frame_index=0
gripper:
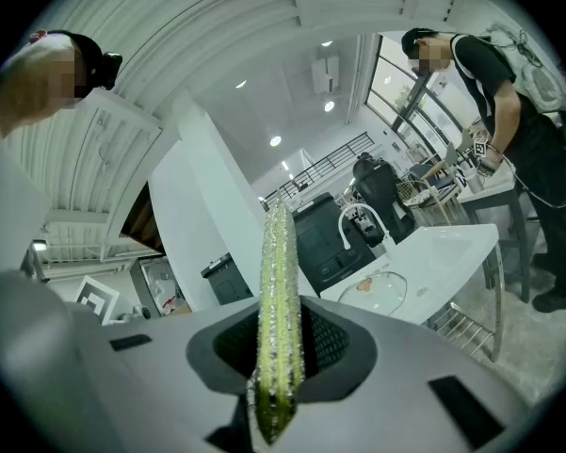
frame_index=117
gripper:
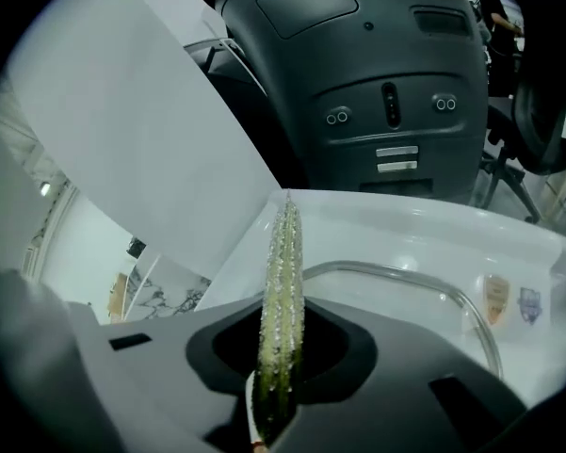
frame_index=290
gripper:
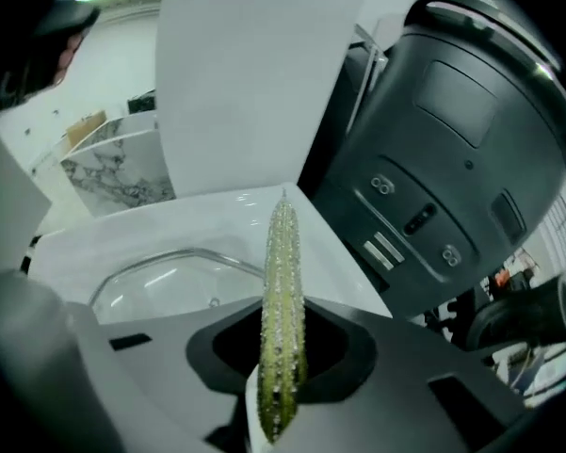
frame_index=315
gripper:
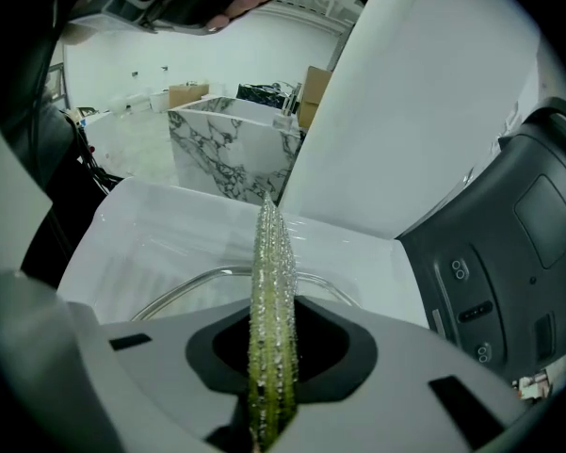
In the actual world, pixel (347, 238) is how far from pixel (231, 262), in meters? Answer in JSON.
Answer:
{"estimate_m": 0.17}
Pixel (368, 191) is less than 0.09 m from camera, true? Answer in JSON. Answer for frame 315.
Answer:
{"estimate": false}
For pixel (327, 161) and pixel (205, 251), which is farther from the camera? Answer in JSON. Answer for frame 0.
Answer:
{"estimate": "pixel (327, 161)"}
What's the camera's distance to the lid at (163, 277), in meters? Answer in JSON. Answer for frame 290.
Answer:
{"estimate_m": 0.14}
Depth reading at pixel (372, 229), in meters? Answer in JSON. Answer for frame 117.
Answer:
{"estimate_m": 0.14}
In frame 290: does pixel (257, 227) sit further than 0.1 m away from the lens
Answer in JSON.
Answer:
{"estimate": true}
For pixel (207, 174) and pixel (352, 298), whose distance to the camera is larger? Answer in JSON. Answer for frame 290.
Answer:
{"estimate": "pixel (207, 174)"}
